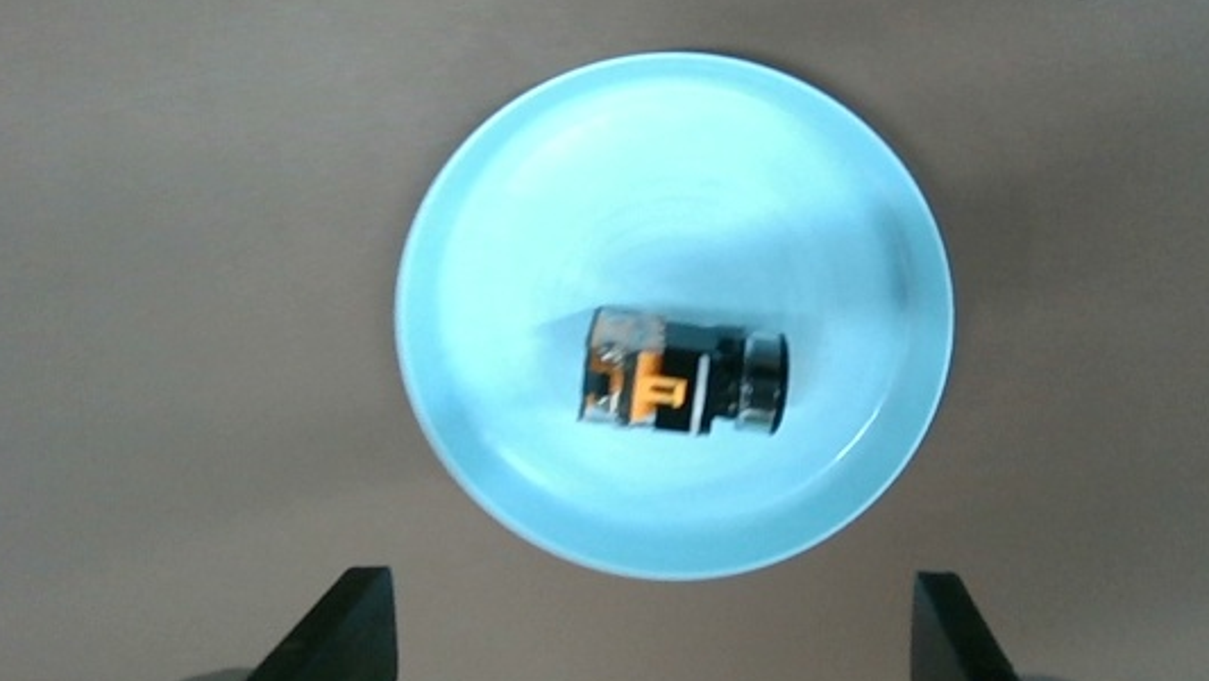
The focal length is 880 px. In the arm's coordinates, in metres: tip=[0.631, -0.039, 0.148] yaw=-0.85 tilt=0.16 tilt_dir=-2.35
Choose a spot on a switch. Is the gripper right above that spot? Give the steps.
Switch: at (681, 375)
Spot straight below the gripper: (670, 391)
Gap right in the picture ≈ 0.003 m
Gap up in the picture ≈ 0.005 m
Picture right, in the arm's axes = (cos(yaw), sin(yaw)) = (cos(-0.85), sin(-0.85)) = (0.660, -0.751)
Picture up, in the arm's axes = (-sin(yaw), cos(yaw)) = (0.751, 0.660)
Move = gap right × picture right + gap up × picture up = 0.003 × (0.660, -0.751) + 0.005 × (0.751, 0.660) = (0.006, 0.001) m
New position = tip + move = (0.631, -0.039) + (0.006, 0.001) = (0.637, -0.038) m
Distance to move = √(0.006² + 0.001²) = 0.006 m
Lined up (within 0.02 m)? 0.006 < 0.02, so yes
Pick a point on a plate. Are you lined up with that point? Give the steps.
Plate: at (658, 166)
Spot straight below the gripper: (670, 391)
Gap right in the picture ≈ -0.003 m
Gap up in the picture ≈ 0.068 m
Picture right, in the arm's axes = (cos(yaw), sin(yaw)) = (cos(-0.85), sin(-0.85)) = (0.660, -0.751)
Picture up, in the arm's axes = (-sin(yaw), cos(yaw)) = (0.751, 0.660)
Move = gap right × picture right + gap up × picture up = -0.003 × (0.660, -0.751) + 0.068 × (0.751, 0.660) = (0.049, 0.047) m
New position = tip + move = (0.631, -0.039) + (0.049, 0.047) = (0.680, 0.008) m
Distance to move = √(0.049² + 0.047²) = 0.068 m
Lined up (within 0.02 m)? 0.068 ≥ 0.02, so no
